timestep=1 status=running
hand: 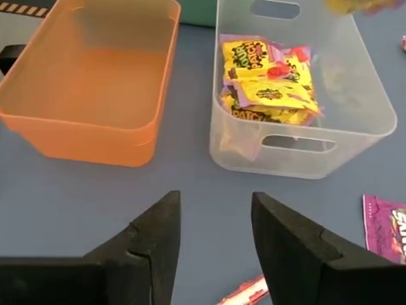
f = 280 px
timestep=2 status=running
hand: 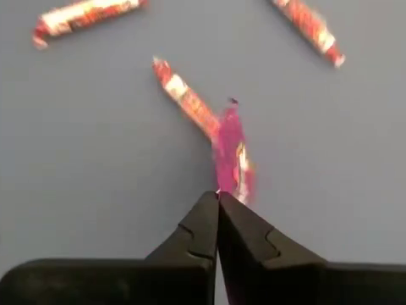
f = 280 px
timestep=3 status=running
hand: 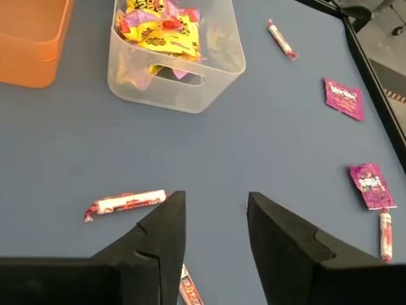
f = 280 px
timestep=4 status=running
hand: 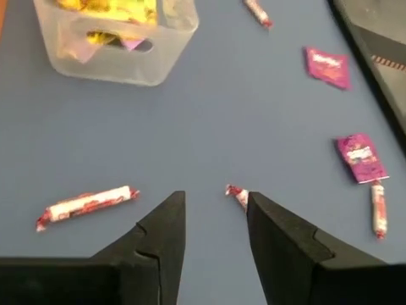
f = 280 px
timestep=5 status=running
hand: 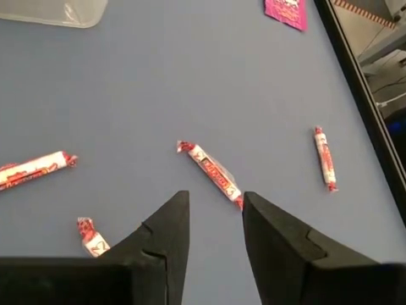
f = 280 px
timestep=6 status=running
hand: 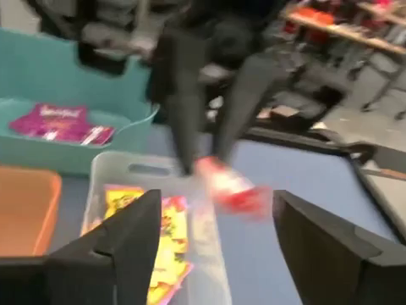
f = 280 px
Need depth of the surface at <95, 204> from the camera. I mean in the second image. around 16.6 cm
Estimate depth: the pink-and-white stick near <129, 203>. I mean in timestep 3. around 24.6 cm
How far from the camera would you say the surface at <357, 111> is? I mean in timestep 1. around 25.0 cm
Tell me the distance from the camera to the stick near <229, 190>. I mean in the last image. around 11.2 cm
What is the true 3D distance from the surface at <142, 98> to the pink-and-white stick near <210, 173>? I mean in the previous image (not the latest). around 9.6 cm
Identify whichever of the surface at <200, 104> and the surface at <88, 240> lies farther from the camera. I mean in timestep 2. the surface at <200, 104>
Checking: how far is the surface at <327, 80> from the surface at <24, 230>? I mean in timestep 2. around 24.2 cm
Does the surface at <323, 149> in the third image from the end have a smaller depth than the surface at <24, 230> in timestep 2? no
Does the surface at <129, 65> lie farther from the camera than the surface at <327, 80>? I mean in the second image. no
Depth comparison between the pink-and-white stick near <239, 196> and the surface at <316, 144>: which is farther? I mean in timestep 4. the surface at <316, 144>
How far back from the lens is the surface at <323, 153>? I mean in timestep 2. around 21.5 cm
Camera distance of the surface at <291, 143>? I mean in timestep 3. around 39.5 cm
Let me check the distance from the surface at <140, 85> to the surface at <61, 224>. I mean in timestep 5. around 14.3 cm
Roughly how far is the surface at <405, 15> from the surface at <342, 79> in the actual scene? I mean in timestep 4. around 410.8 cm
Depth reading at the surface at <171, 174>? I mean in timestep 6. around 36.4 cm
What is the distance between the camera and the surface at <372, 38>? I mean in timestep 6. around 317.1 cm
